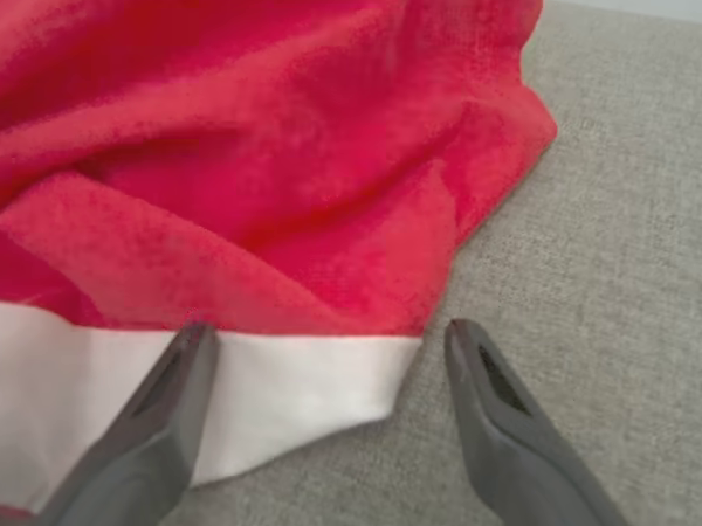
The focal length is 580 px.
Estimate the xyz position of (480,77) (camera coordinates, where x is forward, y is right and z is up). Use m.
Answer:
(0.140, 0.031, 0.045)

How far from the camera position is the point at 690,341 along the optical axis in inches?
4.52

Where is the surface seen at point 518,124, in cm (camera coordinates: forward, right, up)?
(14.0, 4.0, 3.3)

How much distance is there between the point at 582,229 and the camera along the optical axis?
13.7cm

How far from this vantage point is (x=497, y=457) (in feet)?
0.262

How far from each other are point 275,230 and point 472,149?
51 millimetres

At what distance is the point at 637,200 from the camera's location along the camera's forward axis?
144 mm

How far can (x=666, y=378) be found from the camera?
10.9 centimetres

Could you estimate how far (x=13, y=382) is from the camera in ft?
0.275

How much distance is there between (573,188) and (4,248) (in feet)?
0.420

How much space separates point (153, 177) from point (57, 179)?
0.016 metres

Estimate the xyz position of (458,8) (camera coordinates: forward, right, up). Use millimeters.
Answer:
(132, 24, 58)

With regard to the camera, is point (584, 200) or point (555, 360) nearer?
point (555, 360)

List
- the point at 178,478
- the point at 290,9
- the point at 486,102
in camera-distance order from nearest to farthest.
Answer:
the point at 178,478 → the point at 290,9 → the point at 486,102

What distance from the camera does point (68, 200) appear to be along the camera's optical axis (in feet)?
0.318

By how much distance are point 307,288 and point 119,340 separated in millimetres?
35

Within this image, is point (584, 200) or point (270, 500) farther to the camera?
point (584, 200)

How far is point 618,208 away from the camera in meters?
0.142

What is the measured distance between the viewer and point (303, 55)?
10.6cm

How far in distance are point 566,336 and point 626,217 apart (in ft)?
0.136

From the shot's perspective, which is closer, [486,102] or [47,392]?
[47,392]

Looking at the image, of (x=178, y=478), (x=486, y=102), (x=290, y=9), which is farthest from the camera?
(x=486, y=102)

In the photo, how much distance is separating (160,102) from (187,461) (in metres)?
0.060
